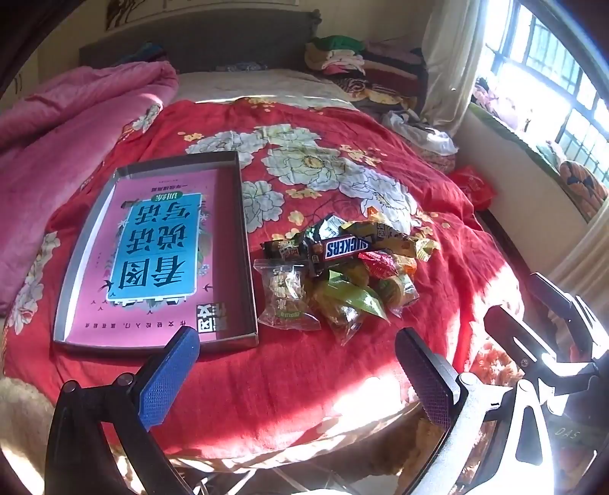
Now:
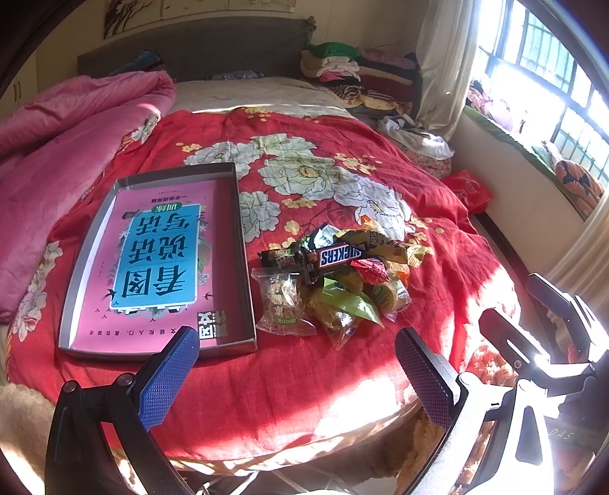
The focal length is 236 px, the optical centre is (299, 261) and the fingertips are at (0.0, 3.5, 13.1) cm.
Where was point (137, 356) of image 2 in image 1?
[133, 350]
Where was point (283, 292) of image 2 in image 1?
[287, 284]
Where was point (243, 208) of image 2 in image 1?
[245, 197]
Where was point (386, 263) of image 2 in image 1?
[393, 257]
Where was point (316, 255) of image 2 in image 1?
[321, 246]
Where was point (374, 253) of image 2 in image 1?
[381, 246]
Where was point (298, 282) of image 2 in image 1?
[302, 274]
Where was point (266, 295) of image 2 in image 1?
[268, 287]
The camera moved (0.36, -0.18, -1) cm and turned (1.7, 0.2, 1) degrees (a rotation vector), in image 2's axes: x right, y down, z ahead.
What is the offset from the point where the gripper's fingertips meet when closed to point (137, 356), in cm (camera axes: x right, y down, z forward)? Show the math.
Same point in image 1: (133, 350)
Lens distortion: too large to triangulate
Estimated depth ≈ 16.6 cm
Right of the camera ≈ -15.0 cm
Down from the camera ≈ 8.8 cm
From the fingertips = (right, down, depth) - fingertips = (-15.0, 8.8, 16.6) - (0.0, 3.5, 13.1) = (-15.0, 5.3, 3.5) cm
Would closing now pinch that exact spot? no
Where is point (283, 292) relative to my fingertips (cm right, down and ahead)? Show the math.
Same point in image 1: (287, 284)
Lens distortion: small
With the camera's turn undone = (287, 284) rotated by (-1.7, -0.2, -1) degrees = (287, 291)
Disparity in x = 287 - 283 = 4 px, too small to triangulate
Estimated depth ≈ 22.0 cm
Right of the camera = (x - centre x) · depth / focal length = (283 - 299) · 22.0 / 236 = -1.5 cm
Down from the camera = (y - centre y) · depth / focal length = (292 - 261) · 22.0 / 236 = 2.9 cm
From the fingertips = (right, down, depth) - fingertips = (-1.5, 2.9, 22.0) - (0.0, 3.5, 13.1) = (-1.5, -0.6, 8.9) cm
Would closing now pinch that exact spot? no
